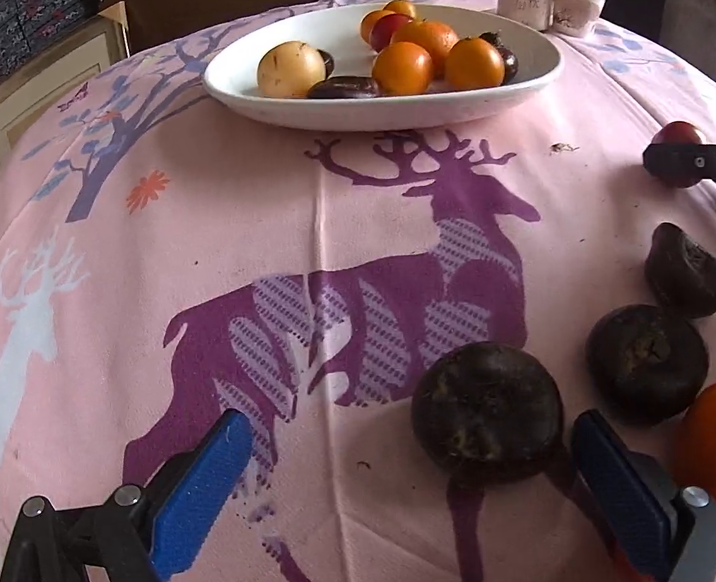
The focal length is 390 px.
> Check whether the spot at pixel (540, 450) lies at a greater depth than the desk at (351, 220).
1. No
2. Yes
1
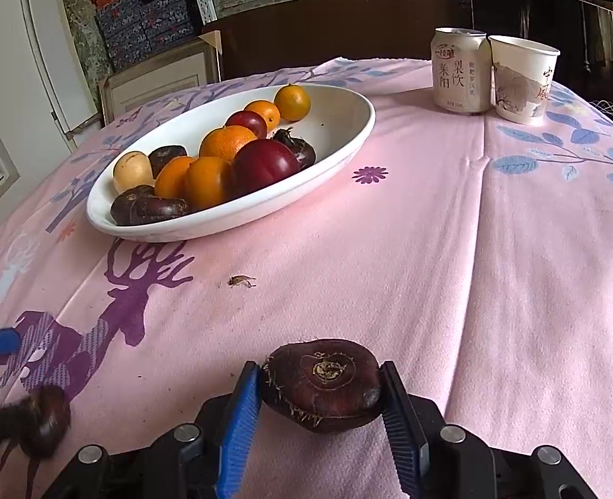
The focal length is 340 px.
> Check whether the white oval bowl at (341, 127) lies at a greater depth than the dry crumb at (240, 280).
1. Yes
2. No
1
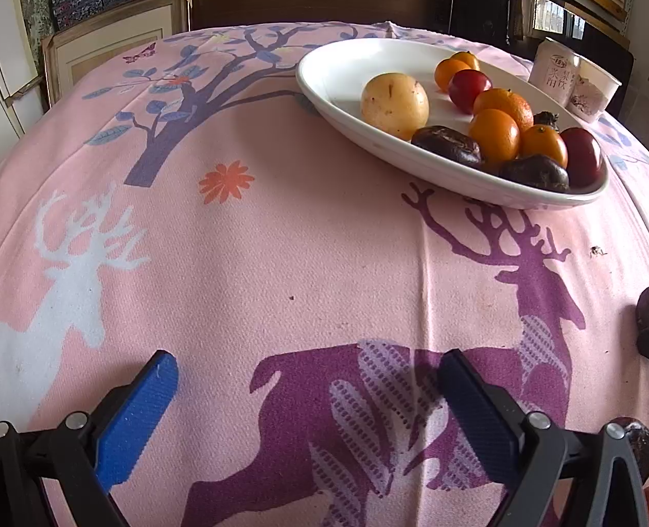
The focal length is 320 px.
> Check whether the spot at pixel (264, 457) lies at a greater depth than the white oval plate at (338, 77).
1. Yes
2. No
2
